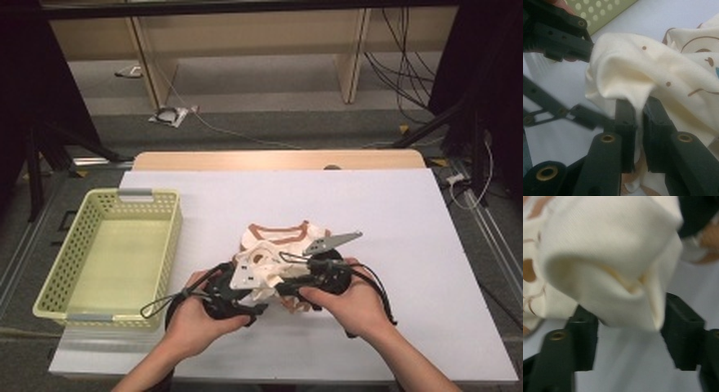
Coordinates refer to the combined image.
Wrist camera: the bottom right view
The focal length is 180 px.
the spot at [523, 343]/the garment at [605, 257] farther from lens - the spot at [523, 343]
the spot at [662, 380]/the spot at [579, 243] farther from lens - the spot at [662, 380]
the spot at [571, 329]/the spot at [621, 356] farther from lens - the spot at [621, 356]
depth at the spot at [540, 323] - 15.1 centimetres
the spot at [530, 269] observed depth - 15.2 centimetres
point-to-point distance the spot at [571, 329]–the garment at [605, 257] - 3.4 centimetres
